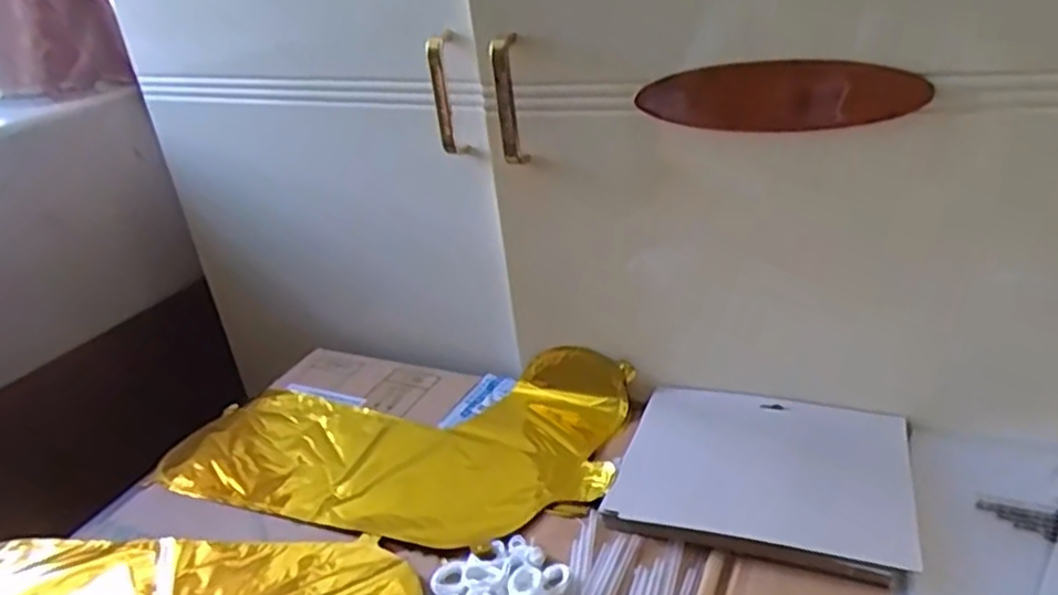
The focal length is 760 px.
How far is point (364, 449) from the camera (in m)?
0.647
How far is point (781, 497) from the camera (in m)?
0.560
